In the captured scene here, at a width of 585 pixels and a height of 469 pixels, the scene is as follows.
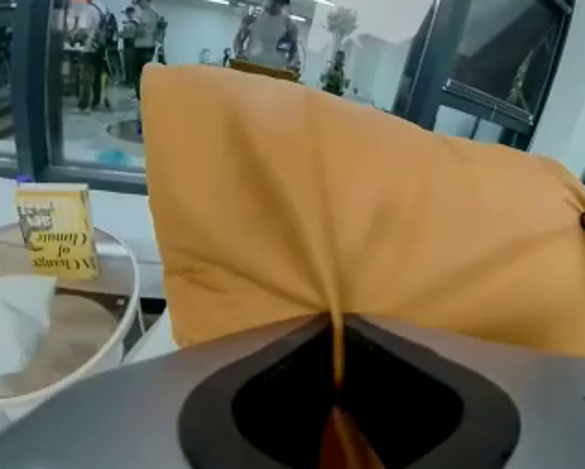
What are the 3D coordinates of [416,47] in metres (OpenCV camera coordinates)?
(0.568, -0.865, 1.026)

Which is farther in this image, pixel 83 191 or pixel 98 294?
pixel 98 294

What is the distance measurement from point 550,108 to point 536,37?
16.91 inches

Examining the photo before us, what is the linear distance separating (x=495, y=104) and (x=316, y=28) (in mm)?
1005

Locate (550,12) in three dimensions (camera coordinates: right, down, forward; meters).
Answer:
(1.456, -1.209, 0.848)

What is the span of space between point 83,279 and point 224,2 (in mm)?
1048

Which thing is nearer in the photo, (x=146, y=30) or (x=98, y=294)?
(x=98, y=294)

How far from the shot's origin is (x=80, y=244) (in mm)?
562

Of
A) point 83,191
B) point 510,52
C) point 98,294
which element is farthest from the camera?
point 510,52

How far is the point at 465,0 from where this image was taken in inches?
30.88

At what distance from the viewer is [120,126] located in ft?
3.496

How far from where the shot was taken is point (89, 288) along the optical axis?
0.599 meters

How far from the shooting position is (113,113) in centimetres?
102.5

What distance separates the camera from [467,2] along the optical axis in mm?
789

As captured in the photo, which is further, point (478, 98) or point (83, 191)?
point (478, 98)

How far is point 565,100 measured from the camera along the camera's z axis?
1.009 metres

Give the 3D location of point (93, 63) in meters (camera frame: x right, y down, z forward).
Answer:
(-0.827, -0.634, 0.878)

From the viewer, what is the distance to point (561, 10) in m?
0.813

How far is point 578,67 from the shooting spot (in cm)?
88.0

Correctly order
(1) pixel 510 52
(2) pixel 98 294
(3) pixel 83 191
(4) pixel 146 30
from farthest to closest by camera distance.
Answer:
(1) pixel 510 52, (4) pixel 146 30, (2) pixel 98 294, (3) pixel 83 191

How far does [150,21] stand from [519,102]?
1934 millimetres

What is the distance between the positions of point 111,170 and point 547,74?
238.0cm

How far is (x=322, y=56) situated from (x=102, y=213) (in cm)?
105.8
